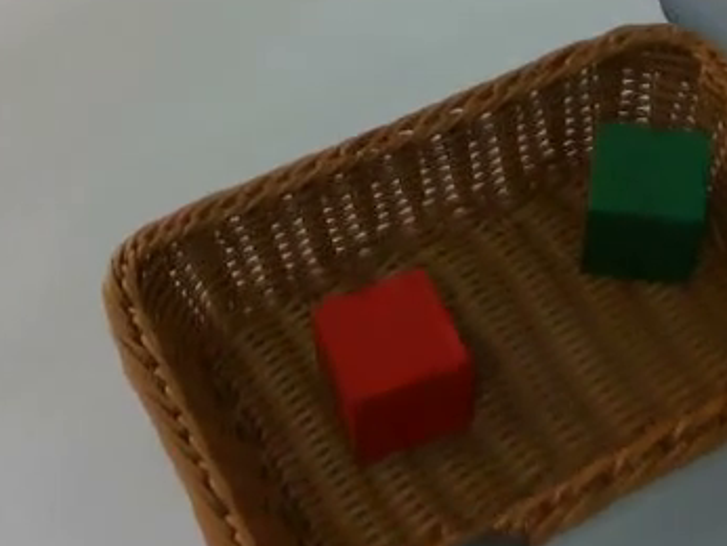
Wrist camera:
Q: Real dimensions only: which is smaller, the green wooden cube at (652, 173) or the basket at (614, 383)?
A: the green wooden cube
Q: Does the basket at (614, 383) have to move left or right to be centred horizontally in the picture?
A: left
Q: To get to the basket at (614, 383) in this view, which way must the red cube at (396, 358) slide, left or right?
A: right
